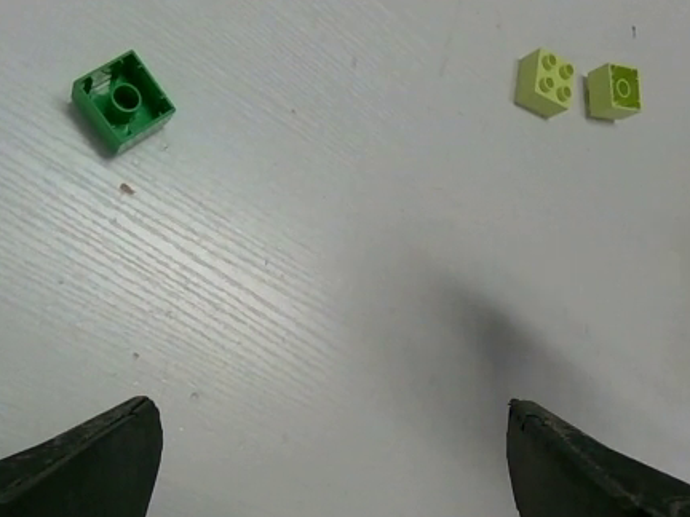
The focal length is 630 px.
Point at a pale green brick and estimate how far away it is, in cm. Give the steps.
Position in the image: (545, 88)
Opposite edges: (516, 80), (572, 86)
Span in the image = sqrt((572 - 516)**2 + (86 - 80)**2) = 56 px
Actual span ~ 3.7 cm
Distance = focal length * actual span / span in the image = 630 * 3.7 / 56 = 41.6 cm
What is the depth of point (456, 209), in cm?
39.3
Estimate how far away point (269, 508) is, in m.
0.33
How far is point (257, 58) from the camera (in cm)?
33.3
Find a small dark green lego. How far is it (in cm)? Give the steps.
Position in the image: (118, 96)
Opposite edges: (91, 123), (153, 79)
Span in the image = sqrt((153 - 91)**2 + (123 - 79)**2) = 76 px
Actual span ~ 3.5 cm
Distance = focal length * actual span / span in the image = 630 * 3.5 / 76 = 29.0 cm
